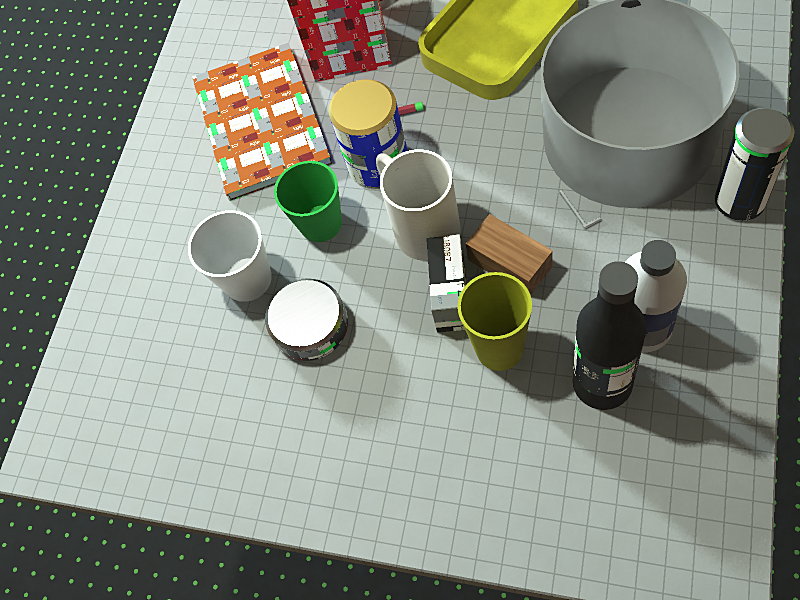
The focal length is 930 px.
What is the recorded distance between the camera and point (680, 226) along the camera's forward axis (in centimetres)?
99.9

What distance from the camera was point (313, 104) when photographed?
1142 mm

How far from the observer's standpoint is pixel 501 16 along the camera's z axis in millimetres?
1157

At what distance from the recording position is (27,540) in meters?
1.82

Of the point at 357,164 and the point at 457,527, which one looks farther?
the point at 357,164

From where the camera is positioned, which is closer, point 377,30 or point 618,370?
point 618,370

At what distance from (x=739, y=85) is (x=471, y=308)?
438 mm

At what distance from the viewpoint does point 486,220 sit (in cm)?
99.3

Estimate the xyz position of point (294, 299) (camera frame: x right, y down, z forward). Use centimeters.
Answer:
(-11.2, -0.1, 98.7)

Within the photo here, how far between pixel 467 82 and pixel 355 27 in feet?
0.48

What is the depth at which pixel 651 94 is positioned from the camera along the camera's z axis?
107.4 cm

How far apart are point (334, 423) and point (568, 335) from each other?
259 mm

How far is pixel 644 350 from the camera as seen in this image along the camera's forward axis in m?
0.94

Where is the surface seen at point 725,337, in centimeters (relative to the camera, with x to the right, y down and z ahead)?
(33.0, 3.8, 93.8)

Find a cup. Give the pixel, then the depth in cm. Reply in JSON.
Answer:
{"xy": [229, 253], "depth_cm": 103.9}

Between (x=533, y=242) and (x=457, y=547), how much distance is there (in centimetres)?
32.2

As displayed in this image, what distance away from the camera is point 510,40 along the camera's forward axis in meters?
1.14

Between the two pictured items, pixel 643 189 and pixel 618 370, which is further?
pixel 643 189

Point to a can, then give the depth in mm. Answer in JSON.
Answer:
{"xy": [306, 319], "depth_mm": 974}
